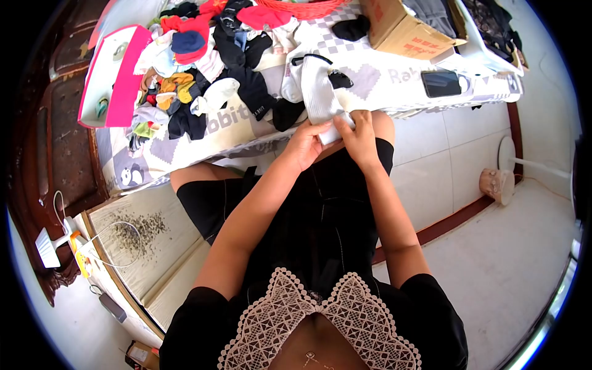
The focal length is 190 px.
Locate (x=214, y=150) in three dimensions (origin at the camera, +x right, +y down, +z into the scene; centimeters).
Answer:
(-23.0, -8.9, 48.7)

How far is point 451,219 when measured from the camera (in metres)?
0.94

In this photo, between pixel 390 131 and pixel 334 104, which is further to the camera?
pixel 390 131

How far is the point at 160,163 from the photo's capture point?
1.541 feet

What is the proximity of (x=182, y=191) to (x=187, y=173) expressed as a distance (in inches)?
2.26

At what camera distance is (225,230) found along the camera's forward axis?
32.4 cm

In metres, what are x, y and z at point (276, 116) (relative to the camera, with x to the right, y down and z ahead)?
(-0.049, -0.159, 0.437)

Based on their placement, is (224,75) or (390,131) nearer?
(224,75)

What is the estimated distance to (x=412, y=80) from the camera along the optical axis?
0.40 metres

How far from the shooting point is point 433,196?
3.063 feet

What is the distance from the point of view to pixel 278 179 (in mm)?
357

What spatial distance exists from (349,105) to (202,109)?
13.95 inches

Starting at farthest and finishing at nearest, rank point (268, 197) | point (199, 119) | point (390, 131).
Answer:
1. point (390, 131)
2. point (199, 119)
3. point (268, 197)

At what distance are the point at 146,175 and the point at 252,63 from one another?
0.48 metres

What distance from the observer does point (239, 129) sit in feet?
1.50

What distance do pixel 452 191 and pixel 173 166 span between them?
1453 millimetres

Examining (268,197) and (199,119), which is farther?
(199,119)

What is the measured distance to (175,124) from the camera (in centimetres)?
42.0

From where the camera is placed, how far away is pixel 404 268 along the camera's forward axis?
27.8 centimetres

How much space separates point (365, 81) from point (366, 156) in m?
0.22

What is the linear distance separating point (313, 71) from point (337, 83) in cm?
6.2

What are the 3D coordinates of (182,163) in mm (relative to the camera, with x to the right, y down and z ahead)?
(-340, -57, 489)

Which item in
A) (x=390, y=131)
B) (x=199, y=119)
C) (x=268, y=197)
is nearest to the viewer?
(x=268, y=197)
